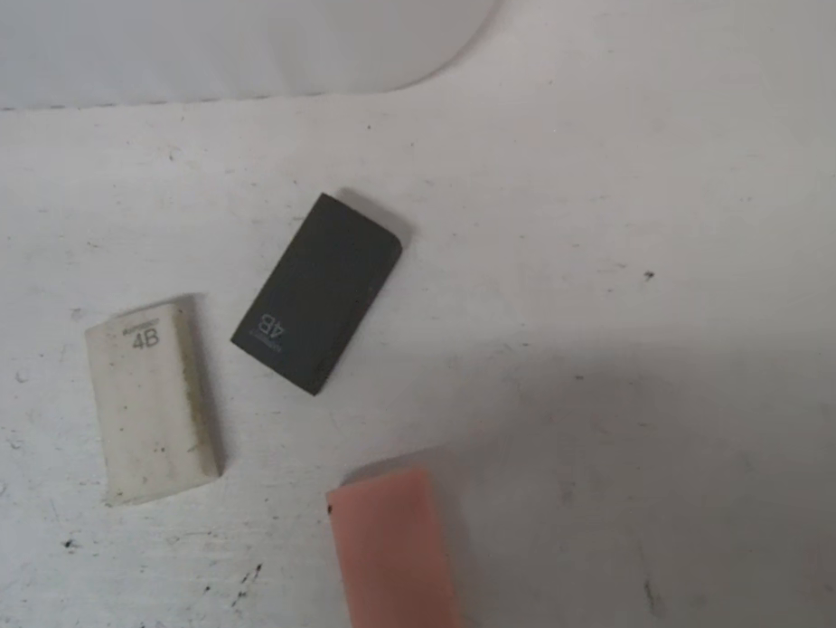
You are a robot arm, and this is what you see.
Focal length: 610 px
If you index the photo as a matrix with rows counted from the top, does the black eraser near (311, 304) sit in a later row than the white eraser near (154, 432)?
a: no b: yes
a

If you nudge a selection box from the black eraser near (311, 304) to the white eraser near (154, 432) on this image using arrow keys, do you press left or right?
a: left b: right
a

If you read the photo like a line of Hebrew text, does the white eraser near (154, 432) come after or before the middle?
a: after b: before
a

